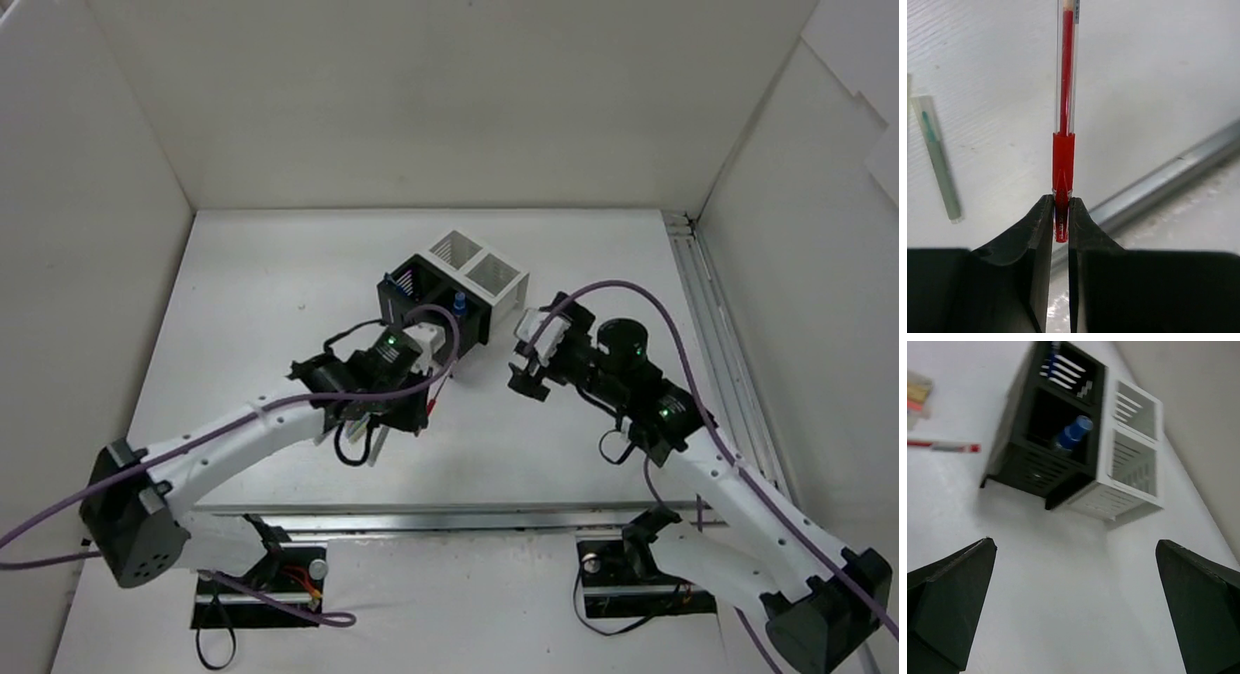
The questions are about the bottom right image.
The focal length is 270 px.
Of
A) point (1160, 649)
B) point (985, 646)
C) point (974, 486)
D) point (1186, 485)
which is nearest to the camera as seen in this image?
point (985, 646)

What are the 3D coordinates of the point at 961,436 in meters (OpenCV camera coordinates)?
(-0.158, -0.100, 0.383)

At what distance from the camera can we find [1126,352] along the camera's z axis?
627mm

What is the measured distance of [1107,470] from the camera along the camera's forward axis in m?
0.324

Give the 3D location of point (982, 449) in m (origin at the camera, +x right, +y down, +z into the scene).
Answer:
(-0.131, -0.085, 0.394)

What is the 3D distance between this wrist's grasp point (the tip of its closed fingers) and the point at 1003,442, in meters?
0.187

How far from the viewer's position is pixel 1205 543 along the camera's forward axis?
0.582 meters

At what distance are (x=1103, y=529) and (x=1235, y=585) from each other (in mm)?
377

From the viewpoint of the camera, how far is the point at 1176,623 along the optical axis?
11.9cm

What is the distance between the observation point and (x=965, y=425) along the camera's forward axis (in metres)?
0.391

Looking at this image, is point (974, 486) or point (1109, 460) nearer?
point (1109, 460)

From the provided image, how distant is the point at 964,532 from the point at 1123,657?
29.0 cm

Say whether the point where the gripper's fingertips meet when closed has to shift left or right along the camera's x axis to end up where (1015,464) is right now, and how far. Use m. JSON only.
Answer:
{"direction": "left", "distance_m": 0.069}

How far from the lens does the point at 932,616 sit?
87 mm

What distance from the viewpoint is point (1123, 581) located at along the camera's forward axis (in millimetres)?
446

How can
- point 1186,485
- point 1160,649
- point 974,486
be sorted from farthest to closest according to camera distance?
1. point 1186,485
2. point 1160,649
3. point 974,486

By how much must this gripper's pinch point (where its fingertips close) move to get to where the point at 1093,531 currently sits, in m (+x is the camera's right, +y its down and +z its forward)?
(0.032, 0.020, 0.297)

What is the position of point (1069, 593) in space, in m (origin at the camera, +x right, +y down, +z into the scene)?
(-0.006, 0.123, 0.392)

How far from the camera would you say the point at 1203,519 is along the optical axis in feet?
1.979

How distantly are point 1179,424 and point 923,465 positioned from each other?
517mm

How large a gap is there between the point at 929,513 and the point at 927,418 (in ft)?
0.440

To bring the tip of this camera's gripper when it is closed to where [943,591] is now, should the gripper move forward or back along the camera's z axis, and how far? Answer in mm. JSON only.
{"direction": "back", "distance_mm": 56}

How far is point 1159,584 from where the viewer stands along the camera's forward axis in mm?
482

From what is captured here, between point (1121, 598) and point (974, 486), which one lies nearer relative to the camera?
point (974, 486)

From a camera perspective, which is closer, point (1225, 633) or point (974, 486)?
point (1225, 633)

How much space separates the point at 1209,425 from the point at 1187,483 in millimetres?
130

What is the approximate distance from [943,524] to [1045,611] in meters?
0.173
